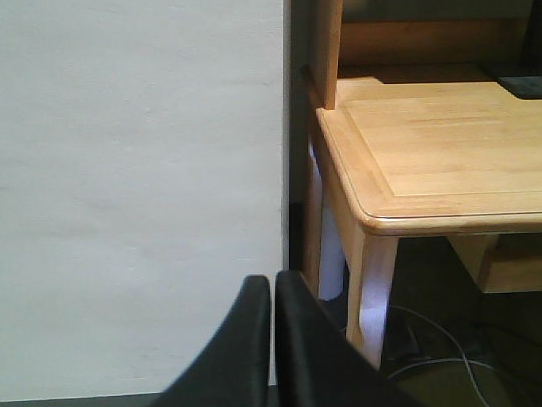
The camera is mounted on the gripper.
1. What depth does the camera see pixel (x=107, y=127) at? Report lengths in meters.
About 0.74 m.
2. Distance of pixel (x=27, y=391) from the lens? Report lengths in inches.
About 40 in.
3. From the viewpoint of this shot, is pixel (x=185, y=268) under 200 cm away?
Yes.
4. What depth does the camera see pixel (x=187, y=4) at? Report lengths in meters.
About 0.65 m.
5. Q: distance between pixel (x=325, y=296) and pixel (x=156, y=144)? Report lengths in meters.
About 0.72 m.
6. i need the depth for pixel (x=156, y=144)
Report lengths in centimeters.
About 76 cm.
